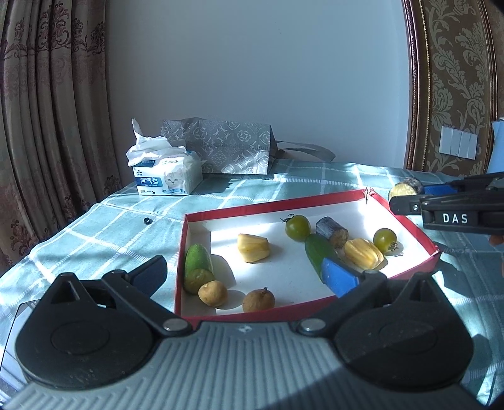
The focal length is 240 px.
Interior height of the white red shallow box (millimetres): 28
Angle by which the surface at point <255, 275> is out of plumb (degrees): 89
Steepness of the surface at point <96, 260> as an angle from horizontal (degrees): 0
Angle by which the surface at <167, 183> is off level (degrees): 82
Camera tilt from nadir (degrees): 62
